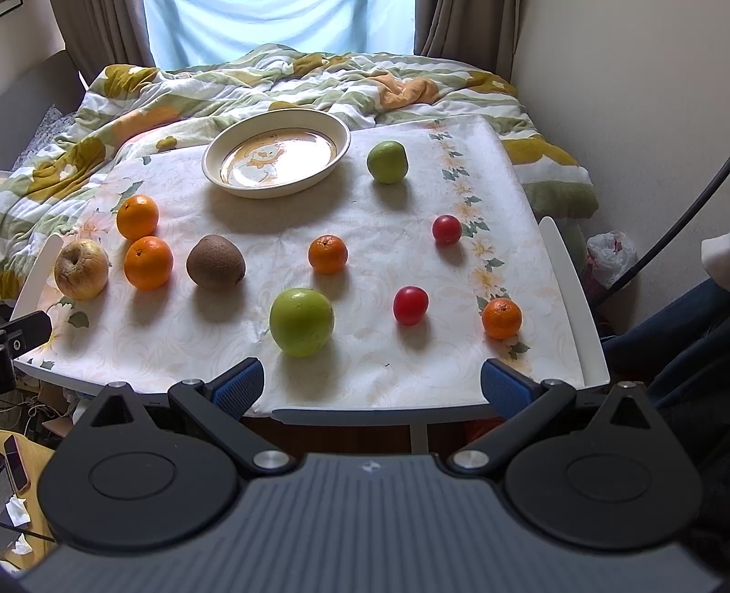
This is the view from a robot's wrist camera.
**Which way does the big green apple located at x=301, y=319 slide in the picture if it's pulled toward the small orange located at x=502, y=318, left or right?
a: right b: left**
a

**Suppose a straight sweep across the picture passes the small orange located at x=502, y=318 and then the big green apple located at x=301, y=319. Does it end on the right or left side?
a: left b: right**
a

